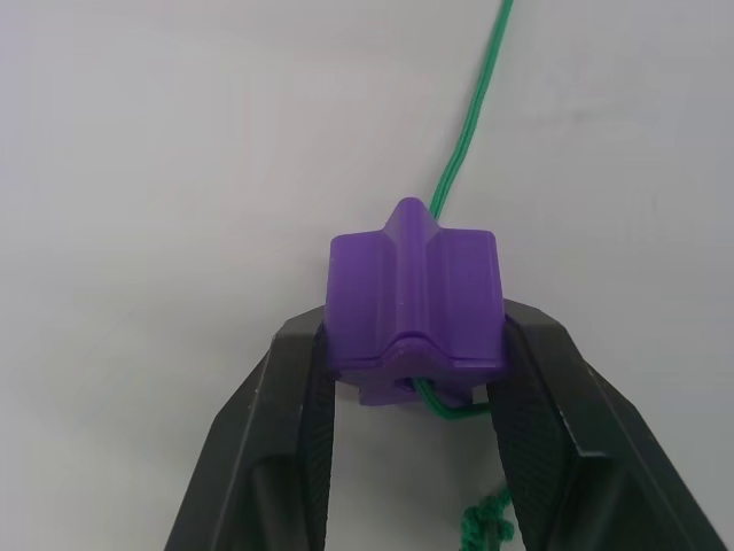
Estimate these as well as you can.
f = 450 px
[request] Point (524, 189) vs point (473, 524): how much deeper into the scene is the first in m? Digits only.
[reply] 0.023
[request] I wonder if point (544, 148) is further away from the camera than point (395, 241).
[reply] yes
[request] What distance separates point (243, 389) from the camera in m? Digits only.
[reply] 0.069
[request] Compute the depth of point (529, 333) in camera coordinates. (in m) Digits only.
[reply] 0.073
